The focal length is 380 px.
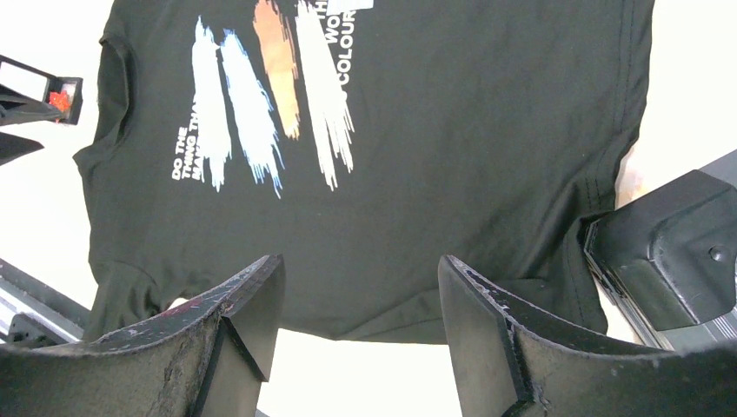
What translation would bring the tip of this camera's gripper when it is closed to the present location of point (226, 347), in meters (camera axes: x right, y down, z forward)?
(-0.030, 0.012, -0.060)

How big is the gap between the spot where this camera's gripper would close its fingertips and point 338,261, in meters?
0.183

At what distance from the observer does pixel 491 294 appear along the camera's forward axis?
101 millimetres

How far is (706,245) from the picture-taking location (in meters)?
0.140

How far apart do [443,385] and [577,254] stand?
0.138m

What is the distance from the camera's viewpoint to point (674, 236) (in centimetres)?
14.4

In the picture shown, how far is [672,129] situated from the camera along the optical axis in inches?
9.37

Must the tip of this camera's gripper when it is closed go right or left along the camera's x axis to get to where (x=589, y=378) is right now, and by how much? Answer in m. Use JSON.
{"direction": "right", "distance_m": 0.034}

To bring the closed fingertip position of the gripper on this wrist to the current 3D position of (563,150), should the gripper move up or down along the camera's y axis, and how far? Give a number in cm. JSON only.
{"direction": "up", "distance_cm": 6.3}

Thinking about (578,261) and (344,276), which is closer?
(578,261)

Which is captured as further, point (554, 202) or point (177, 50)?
point (177, 50)

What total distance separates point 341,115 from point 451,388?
247mm

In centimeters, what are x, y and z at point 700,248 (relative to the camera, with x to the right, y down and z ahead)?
(12.6, 1.4, 14.1)

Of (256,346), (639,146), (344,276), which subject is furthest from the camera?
(344,276)

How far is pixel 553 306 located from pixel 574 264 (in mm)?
36

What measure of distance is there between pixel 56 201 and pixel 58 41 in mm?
266

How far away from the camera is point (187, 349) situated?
0.070 m

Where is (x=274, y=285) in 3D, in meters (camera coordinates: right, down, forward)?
(-0.033, 0.026, 0.133)

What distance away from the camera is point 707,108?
0.760ft

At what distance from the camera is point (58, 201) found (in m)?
0.537

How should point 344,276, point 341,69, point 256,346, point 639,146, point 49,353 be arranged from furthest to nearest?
point 341,69 > point 344,276 > point 639,146 > point 256,346 > point 49,353

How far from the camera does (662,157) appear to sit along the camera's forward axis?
23.8 centimetres

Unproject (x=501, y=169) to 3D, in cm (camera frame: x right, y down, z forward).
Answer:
(9.8, -3.1, 27.9)

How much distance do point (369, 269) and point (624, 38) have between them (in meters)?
0.249

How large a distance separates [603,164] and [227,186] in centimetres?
33.9

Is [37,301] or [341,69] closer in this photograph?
[341,69]

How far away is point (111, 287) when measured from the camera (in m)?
0.425
